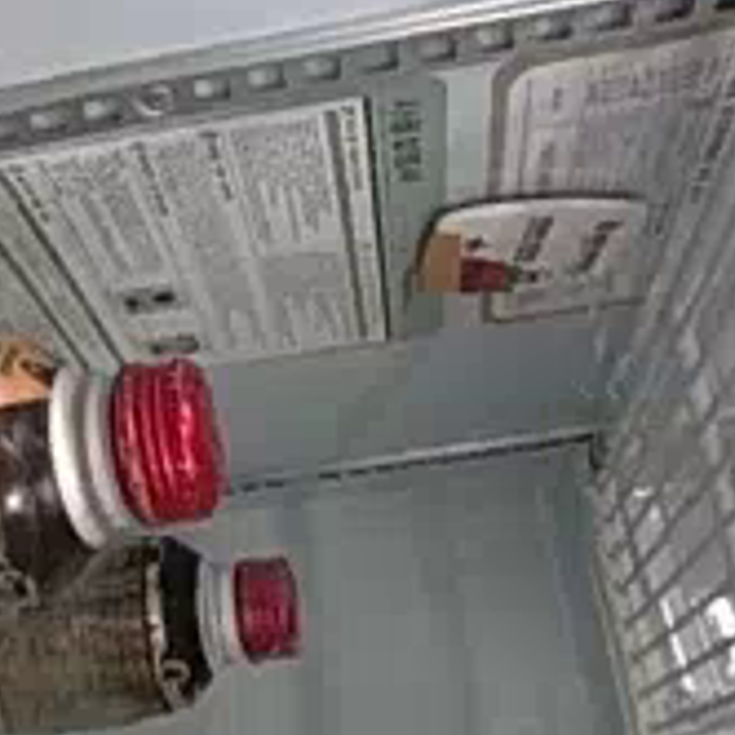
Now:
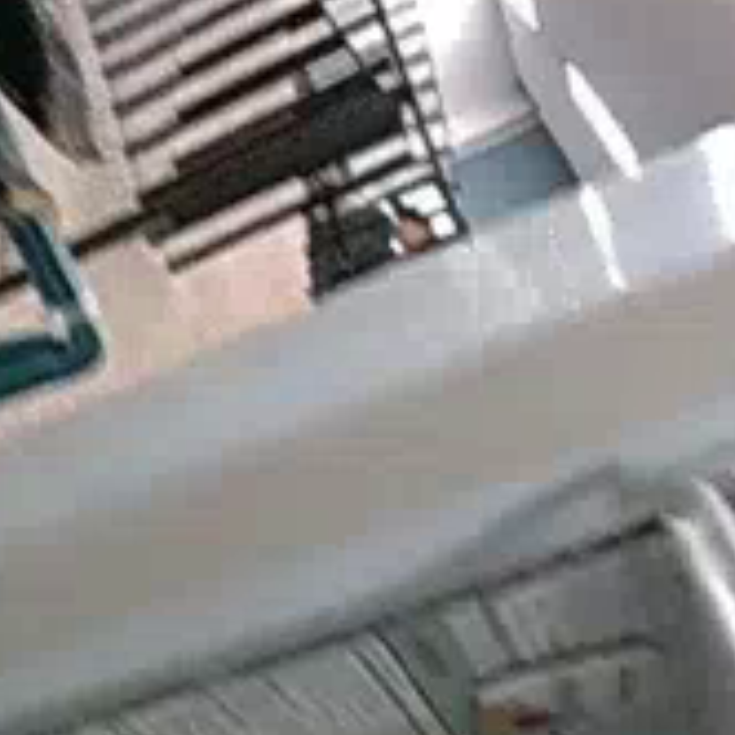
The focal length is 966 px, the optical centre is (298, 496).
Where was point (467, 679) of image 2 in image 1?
[434, 191]
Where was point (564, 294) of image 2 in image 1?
out of view
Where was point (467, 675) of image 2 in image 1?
[436, 185]
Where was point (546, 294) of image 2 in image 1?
out of view
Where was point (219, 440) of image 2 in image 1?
out of view
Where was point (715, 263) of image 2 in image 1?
out of view
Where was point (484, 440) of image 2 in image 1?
out of view
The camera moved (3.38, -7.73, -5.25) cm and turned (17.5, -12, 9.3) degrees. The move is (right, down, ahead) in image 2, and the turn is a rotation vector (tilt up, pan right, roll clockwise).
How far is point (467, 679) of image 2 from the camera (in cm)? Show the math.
In image 1: (434, 191)
Lens distortion: small
Without the rotation = (434, 191) rotated by (-17.5, 12, -9.3) degrees = (609, 454)
Parallax in y = 454 - 679 = -225 px
Pixels from centre = 454 - 496 = -42 px
Depth = (focal length * move down - pixels from centre * move ahead) / parallax = (966 * (-7.73) - (-42) * (-5.25)) / (-225) = (-7467.18 - 220.5) / (-225) = -7687.68 / (-225) = 34.2 cm
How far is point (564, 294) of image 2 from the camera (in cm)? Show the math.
In image 1: out of view, so can't triangulate
Depth by eye ~ 22.6 cm
